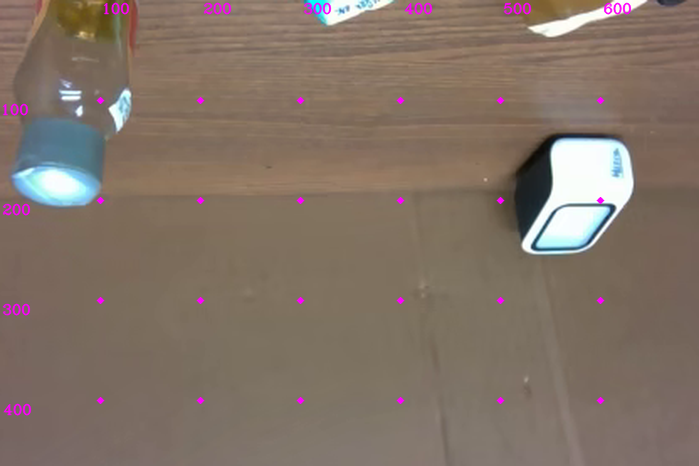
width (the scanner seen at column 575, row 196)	11.6 cm
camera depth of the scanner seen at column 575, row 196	53.6 cm
